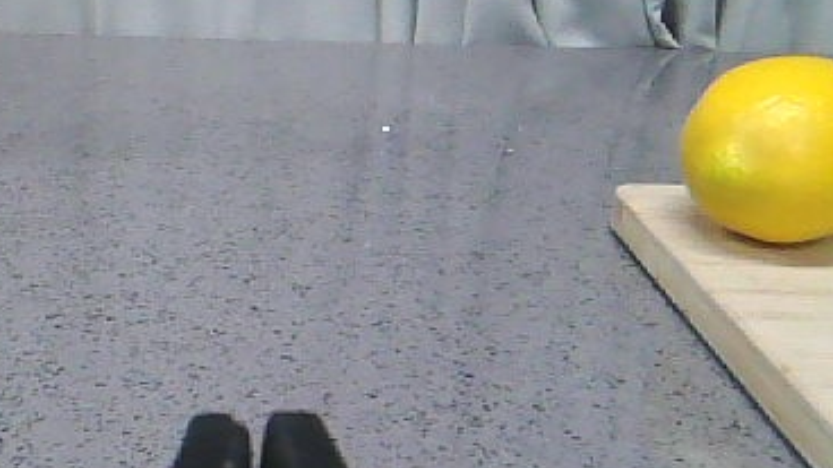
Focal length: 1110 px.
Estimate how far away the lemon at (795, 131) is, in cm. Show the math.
Real size ≈ 6.6 cm
Edge pixels: (795, 55), (795, 243)
Size in pixels = 243 - 55 = 188 px
Distance = focal length · real size / size in pixels = 1110 · 6.6 / 188 = 39.0 cm
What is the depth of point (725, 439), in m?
0.308
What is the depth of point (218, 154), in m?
0.529
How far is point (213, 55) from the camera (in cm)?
71.0
